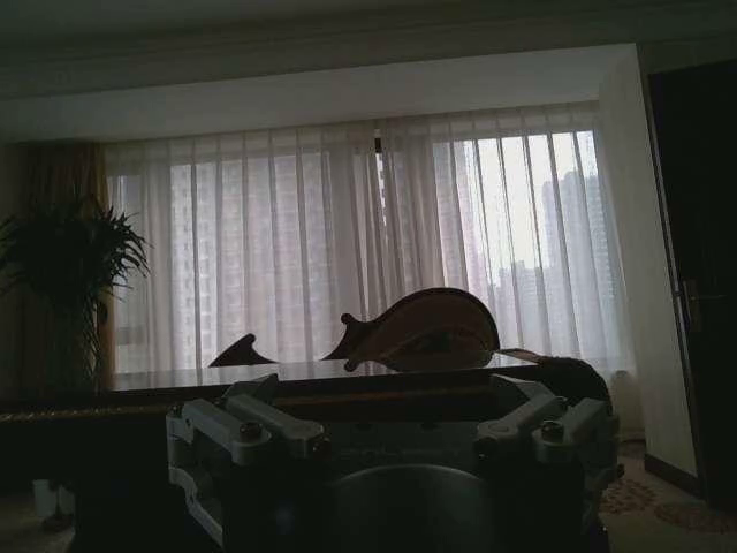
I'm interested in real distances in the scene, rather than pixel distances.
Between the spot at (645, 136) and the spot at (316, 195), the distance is 6.4 feet.
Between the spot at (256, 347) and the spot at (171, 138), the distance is 5.3 feet.
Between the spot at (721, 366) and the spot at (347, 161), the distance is 7.8 feet.
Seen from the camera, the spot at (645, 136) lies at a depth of 7.1 feet.
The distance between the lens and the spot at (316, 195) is 10.2 feet.
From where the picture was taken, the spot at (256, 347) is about 9.9 feet away.
